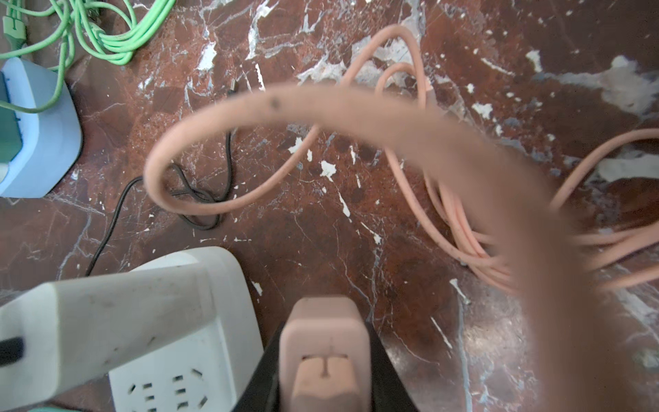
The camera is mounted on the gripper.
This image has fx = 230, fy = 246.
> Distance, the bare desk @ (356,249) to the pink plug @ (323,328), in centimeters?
6.8 centimeters
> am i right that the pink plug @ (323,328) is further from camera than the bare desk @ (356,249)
Nope
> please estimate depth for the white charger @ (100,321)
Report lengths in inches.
3.0 inches
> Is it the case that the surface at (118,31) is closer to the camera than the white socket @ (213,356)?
Nope
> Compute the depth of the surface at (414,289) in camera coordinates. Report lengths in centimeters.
11.9 centimeters
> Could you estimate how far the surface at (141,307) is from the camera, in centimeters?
8.9 centimeters
